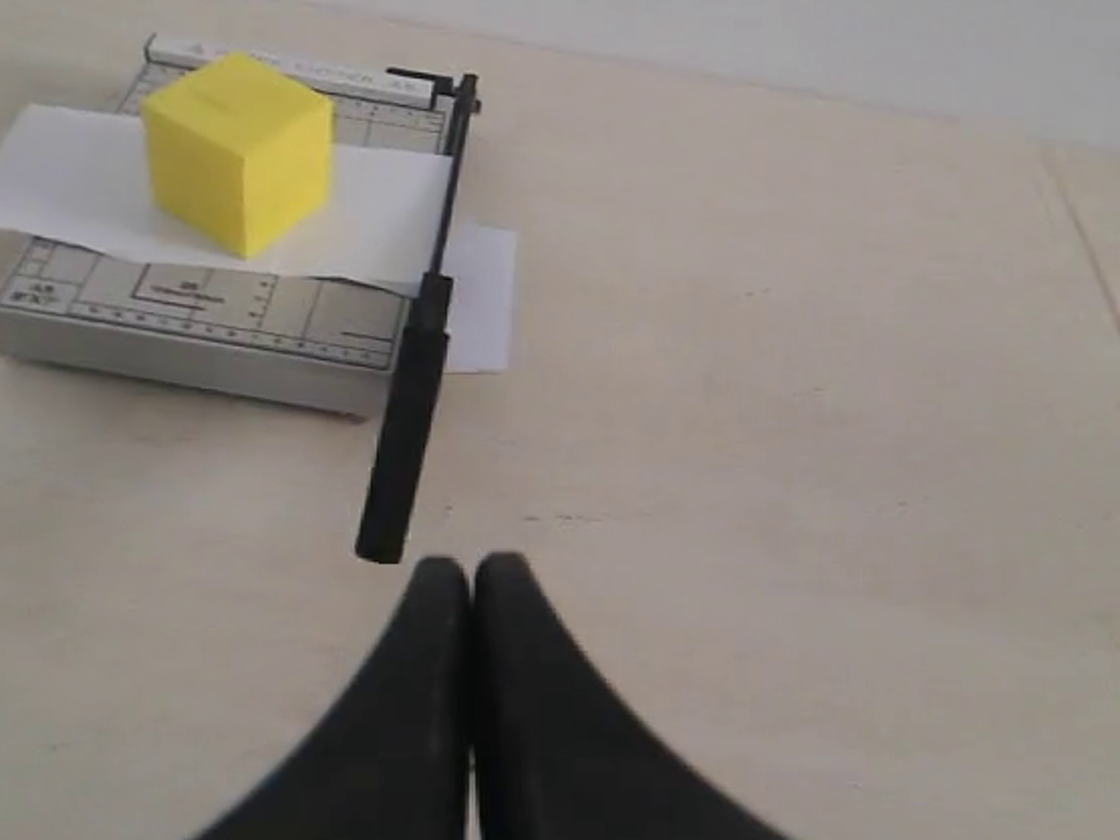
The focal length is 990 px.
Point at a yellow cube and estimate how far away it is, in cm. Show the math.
Position in the image: (236, 131)
Edges: (144, 101), (324, 199)
Apparent size = sqrt((324 - 144)^2 + (199 - 101)^2) = 205 px
Physical size ≈ 9.4 cm
Distance = focal length * physical size / apparent size = 990 * 9.4 / 205 = 45.4 cm
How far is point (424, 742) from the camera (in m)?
0.08
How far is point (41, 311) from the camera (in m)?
0.43
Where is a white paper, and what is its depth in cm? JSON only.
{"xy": [65, 180], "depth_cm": 48.0}
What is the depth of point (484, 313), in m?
0.51
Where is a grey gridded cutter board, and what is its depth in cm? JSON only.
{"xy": [311, 343], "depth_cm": 43.4}
